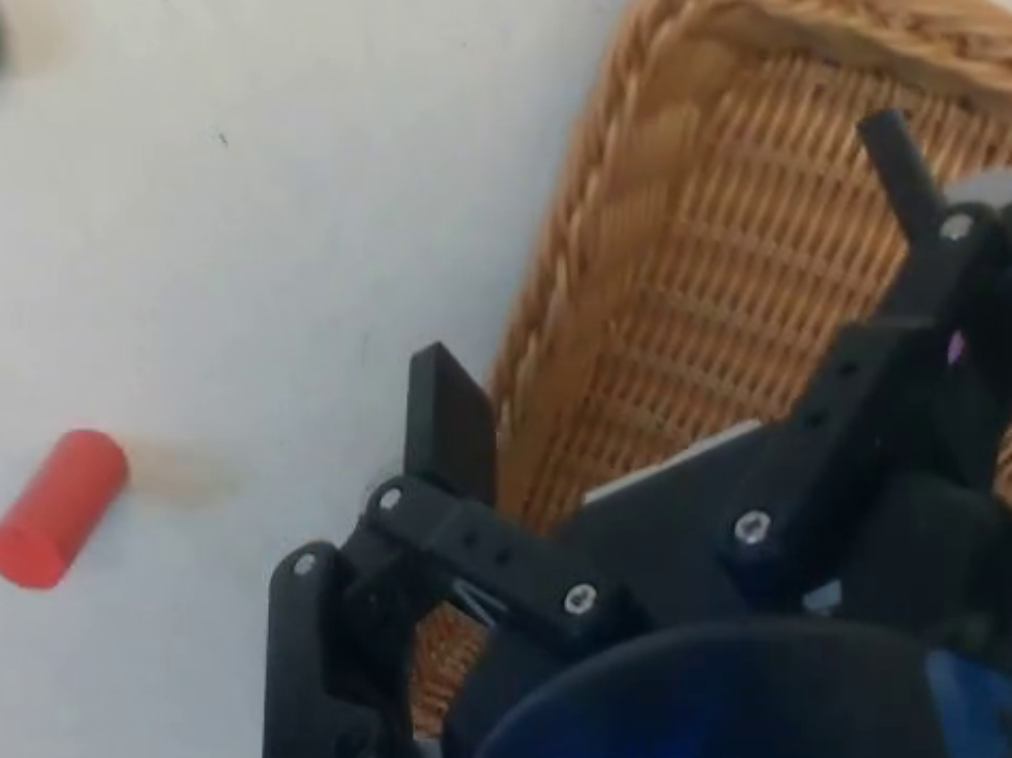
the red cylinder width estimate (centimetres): 2.7
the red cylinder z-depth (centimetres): 45.7
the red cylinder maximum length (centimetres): 6.7
